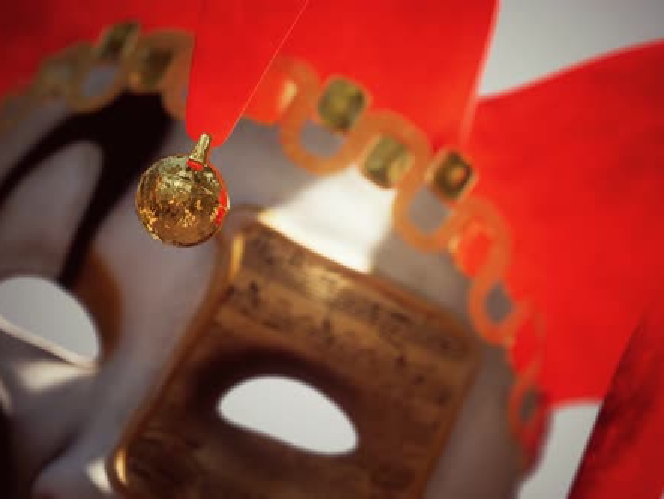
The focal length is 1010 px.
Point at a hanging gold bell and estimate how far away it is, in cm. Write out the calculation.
Location: (184, 197)
Edge pixels: (164, 242), (209, 137)
Size in the image = sqrt((209 - 164)^2 + (242 - 137)^2) = 114 px
True size: about 2.3 cm
Depth = focal length * true size / size in the image = 1010 * 2.3 / 114 = 20.4 cm
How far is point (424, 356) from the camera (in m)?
0.255
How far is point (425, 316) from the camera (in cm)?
25.7
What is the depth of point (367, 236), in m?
0.256
